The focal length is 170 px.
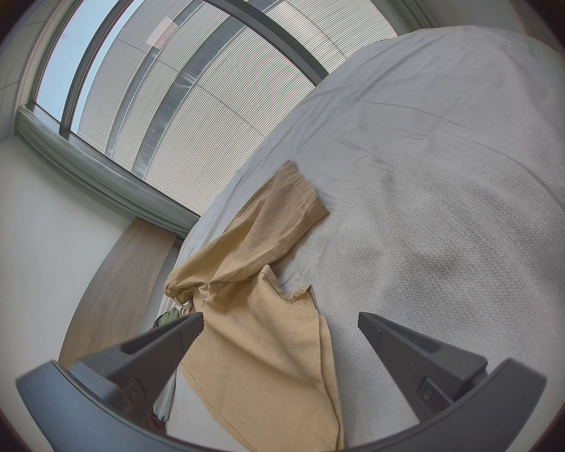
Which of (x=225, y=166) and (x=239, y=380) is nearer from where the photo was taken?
(x=239, y=380)

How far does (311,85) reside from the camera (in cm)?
90.2

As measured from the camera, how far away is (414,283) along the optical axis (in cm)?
9.0

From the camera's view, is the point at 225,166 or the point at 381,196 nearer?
the point at 381,196

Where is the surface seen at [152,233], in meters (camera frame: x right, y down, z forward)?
(-1.057, 0.055, 1.133)

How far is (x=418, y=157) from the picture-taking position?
129mm

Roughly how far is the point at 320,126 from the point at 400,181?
0.297 m

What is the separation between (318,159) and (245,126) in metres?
0.998

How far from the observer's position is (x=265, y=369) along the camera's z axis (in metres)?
0.135

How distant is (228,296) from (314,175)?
0.241 m

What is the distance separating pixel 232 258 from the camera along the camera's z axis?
286 millimetres

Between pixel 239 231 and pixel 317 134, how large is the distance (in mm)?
276

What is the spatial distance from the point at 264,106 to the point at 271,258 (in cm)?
113.4

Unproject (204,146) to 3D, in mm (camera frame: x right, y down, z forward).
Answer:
(-566, -584, 1079)

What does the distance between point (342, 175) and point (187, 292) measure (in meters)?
0.430

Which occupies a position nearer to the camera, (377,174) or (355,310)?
(355,310)

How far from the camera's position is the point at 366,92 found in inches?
11.04

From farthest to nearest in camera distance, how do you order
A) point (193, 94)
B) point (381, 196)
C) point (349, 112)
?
1. point (193, 94)
2. point (349, 112)
3. point (381, 196)

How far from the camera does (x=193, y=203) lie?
51.06 inches

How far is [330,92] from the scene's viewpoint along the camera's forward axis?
0.477 meters

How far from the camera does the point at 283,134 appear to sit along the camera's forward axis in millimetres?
604

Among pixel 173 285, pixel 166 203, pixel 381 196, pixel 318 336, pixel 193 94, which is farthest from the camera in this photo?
pixel 166 203

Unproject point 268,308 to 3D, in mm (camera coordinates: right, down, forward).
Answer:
(-13, 76, 143)
